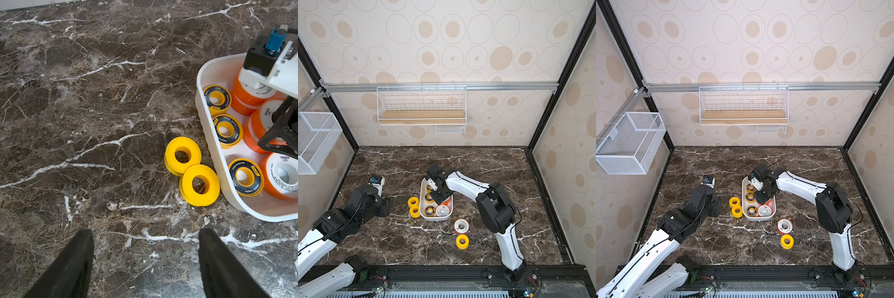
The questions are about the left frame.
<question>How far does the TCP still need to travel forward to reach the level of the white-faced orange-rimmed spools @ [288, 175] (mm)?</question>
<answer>170 mm</answer>
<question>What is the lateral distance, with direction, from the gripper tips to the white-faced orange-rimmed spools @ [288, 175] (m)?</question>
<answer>Right 0.227 m</answer>
